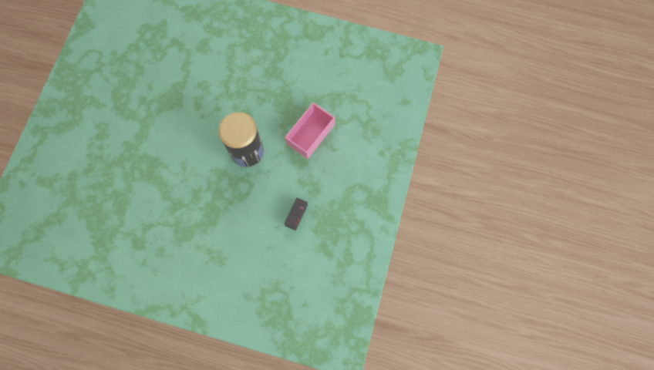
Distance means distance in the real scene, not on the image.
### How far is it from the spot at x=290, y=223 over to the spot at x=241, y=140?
Approximately 0.18 m.

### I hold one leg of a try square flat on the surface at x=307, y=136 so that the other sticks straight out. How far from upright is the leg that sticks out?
Approximately 0 deg.

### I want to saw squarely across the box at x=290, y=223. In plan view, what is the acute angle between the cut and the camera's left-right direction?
Approximately 22 deg.

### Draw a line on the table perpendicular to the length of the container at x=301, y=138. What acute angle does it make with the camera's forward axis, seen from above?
Approximately 54 deg.

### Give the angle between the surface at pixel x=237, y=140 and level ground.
Approximately 1 deg.

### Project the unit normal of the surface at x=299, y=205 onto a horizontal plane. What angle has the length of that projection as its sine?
Approximately 1 deg.

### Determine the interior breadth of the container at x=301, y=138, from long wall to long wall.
Approximately 0.05 m.

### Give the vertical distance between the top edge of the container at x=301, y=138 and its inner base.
Approximately 0.04 m.

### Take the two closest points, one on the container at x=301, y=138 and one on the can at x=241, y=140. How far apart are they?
Approximately 0.04 m.

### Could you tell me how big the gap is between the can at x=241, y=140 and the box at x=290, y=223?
Approximately 0.11 m.

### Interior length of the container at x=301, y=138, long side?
Approximately 0.09 m.

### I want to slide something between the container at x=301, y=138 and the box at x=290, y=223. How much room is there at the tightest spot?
Approximately 0.09 m.

